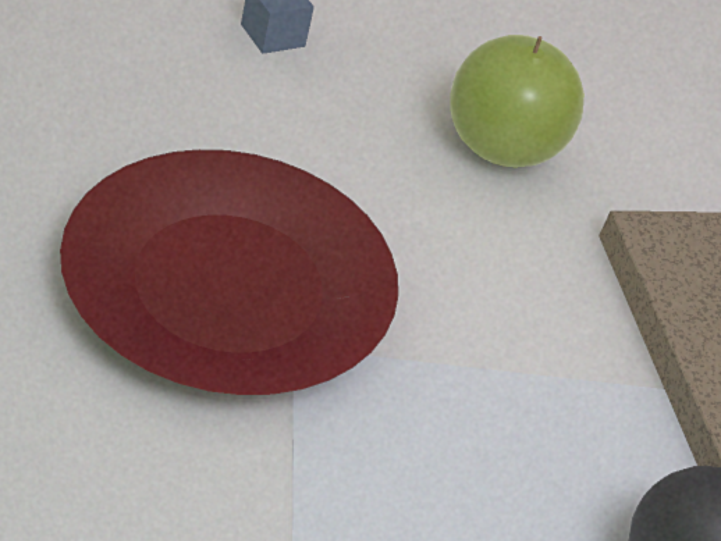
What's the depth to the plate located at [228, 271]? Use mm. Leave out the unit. 689
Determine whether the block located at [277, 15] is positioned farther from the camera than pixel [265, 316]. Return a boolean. true
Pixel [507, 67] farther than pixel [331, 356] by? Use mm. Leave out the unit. 104
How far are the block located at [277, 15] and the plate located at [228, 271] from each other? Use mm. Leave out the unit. 194
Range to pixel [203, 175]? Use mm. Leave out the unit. 722
